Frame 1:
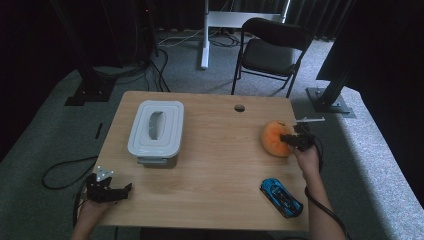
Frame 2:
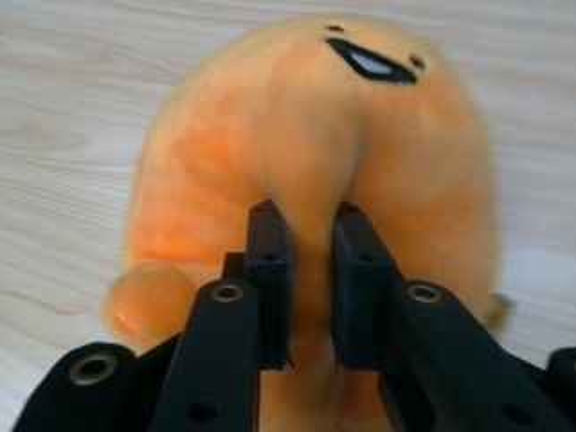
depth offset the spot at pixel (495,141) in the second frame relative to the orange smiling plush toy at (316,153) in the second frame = 0.087 m
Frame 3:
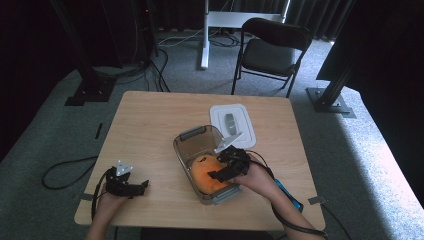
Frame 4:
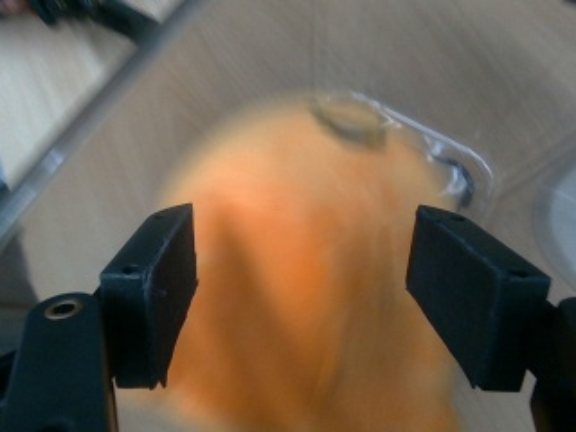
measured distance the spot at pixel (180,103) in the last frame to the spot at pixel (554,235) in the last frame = 0.250 m
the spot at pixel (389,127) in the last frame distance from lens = 0.260 m
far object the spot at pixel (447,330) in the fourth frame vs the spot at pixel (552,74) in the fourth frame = the spot at pixel (552,74) in the fourth frame
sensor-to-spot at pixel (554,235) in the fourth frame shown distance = 0.235 m
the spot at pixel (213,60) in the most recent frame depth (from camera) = 0.284 m
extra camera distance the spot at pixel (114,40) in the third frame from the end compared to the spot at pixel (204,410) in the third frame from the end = 0.214 m
